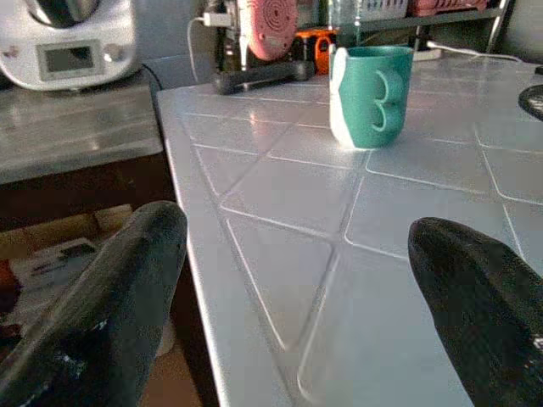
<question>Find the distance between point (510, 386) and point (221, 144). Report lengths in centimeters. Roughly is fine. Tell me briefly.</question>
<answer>Between point (510, 386) and point (221, 144), the distance is 38 centimeters.</answer>
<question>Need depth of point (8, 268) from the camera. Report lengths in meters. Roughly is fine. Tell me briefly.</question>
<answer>From where the picture was taken, point (8, 268) is about 0.97 meters away.</answer>
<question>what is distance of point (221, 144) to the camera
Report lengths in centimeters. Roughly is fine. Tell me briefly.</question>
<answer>In this image, the depth of point (221, 144) is roughly 41 centimeters.</answer>
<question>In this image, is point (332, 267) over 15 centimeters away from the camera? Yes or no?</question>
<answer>Yes.</answer>
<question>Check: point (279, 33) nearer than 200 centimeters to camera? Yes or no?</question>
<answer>Yes.</answer>
